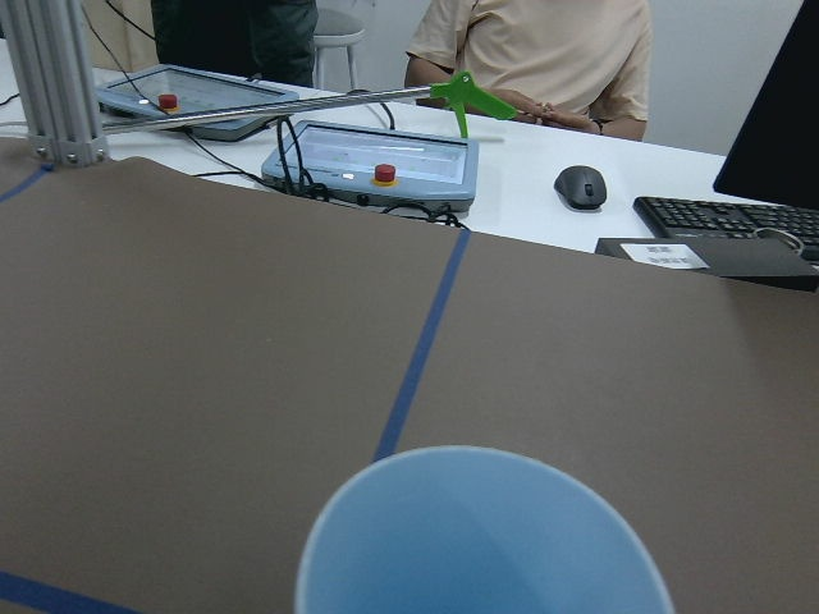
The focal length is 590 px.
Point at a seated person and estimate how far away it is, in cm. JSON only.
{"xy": [538, 53], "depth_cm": 128.8}
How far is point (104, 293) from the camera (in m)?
0.424
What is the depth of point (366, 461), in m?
0.325
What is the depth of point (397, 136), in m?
0.952
